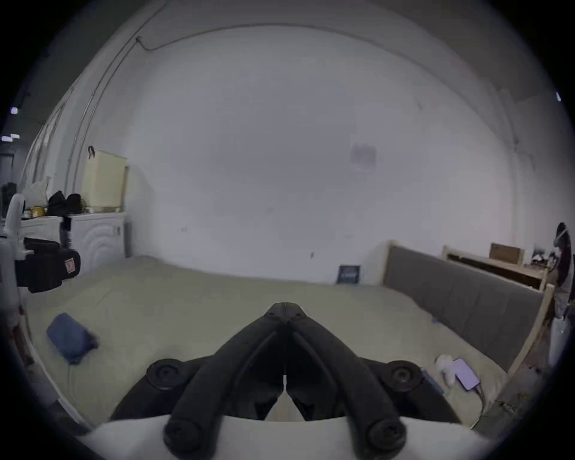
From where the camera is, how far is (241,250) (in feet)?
3.834

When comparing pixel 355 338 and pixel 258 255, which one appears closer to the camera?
pixel 355 338

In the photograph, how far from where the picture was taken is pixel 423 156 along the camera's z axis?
1175 mm

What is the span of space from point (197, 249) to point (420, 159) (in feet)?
6.798

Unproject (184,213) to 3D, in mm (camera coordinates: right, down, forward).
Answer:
(-773, -122, 1127)

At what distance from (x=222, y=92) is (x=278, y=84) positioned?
470mm

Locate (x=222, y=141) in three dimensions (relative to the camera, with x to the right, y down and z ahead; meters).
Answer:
(-0.478, -0.657, 1.094)

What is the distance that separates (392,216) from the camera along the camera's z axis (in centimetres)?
120.8

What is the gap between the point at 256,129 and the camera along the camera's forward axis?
1.098 metres

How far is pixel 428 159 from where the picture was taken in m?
1.180

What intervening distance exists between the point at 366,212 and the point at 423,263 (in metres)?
0.575

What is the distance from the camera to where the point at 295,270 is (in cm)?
120.0

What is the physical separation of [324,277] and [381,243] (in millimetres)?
534

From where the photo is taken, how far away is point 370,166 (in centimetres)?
116.5

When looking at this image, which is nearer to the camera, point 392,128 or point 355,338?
point 355,338

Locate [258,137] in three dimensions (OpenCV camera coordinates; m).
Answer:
(-0.210, -0.671, 1.106)

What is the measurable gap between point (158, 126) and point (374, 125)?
6.182ft

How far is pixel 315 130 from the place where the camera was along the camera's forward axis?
1.120 metres

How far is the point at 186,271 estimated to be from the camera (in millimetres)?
1029

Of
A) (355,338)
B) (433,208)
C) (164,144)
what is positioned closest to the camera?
(355,338)

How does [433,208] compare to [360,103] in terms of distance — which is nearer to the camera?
[360,103]

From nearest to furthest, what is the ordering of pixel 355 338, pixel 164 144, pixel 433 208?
pixel 355 338
pixel 164 144
pixel 433 208

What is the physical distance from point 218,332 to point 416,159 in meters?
1.866
